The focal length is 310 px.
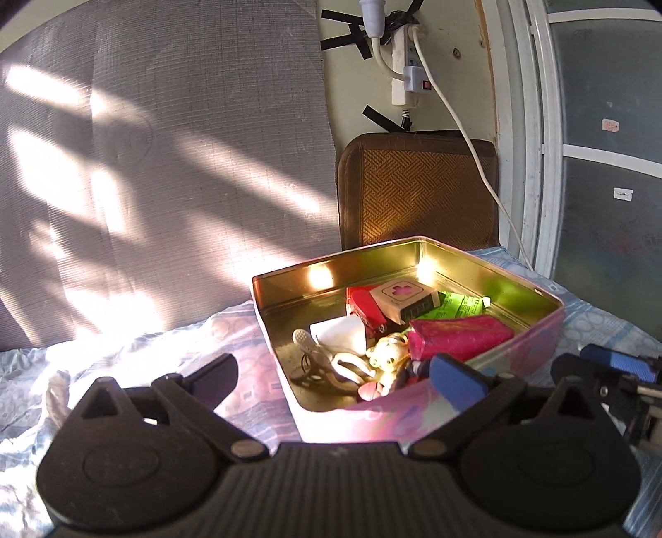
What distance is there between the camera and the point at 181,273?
43.3 centimetres

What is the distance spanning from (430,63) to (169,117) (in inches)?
17.93

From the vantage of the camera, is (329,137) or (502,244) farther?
(502,244)

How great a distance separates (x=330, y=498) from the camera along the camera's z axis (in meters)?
0.045

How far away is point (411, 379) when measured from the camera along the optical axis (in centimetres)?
24.4

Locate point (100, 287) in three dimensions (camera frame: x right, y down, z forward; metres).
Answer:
(-0.380, 0.004, 0.385)

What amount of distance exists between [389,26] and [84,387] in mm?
712

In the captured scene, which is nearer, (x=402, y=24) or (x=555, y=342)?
(x=555, y=342)

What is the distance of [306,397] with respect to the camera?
0.991 feet

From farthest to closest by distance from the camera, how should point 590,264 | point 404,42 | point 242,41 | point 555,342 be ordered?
point 590,264
point 404,42
point 242,41
point 555,342

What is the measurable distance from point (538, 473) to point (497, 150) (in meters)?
0.691

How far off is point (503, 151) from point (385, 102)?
0.300 m

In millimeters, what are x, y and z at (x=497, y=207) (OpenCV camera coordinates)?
(359, -175, 616)

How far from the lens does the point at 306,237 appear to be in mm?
487

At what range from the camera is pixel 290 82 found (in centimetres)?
38.2

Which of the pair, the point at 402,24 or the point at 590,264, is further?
the point at 590,264

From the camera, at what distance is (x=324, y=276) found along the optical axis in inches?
19.68

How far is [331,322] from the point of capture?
1.125ft

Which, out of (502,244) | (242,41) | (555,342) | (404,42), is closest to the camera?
(555,342)

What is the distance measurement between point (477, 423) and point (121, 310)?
52.1 cm

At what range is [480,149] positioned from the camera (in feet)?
1.715

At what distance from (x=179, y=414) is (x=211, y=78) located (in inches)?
17.52

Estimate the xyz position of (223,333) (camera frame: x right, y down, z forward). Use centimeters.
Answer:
(-16.8, 7.1, 42.3)
